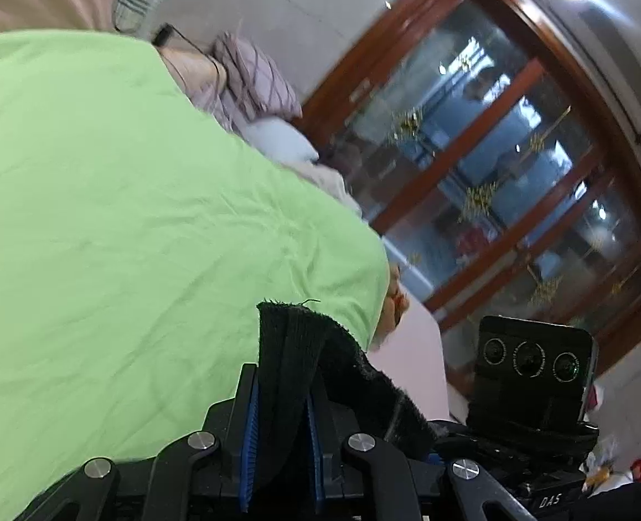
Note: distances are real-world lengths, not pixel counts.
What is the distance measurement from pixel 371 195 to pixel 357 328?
2095mm

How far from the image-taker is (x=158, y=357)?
236 mm

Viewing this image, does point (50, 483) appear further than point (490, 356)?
No

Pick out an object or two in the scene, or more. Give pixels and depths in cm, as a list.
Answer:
- green sheet (67,226): 24.6 cm

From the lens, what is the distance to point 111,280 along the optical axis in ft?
0.82

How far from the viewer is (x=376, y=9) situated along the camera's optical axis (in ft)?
5.14

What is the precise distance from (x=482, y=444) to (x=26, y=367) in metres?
0.31

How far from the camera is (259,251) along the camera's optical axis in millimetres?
424

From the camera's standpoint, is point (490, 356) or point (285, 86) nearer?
point (490, 356)

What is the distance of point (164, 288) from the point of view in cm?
28.5

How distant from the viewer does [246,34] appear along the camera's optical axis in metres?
1.33

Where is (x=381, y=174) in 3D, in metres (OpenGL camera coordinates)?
(0.441, 0.620, -2.395)

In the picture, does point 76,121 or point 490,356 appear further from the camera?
point 76,121

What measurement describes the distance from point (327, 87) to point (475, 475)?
6.798ft

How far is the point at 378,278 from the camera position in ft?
1.94

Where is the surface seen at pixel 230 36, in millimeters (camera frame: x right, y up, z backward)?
(-367, 1022, -1271)

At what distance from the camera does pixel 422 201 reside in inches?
89.63

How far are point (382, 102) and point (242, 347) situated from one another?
89.59 inches
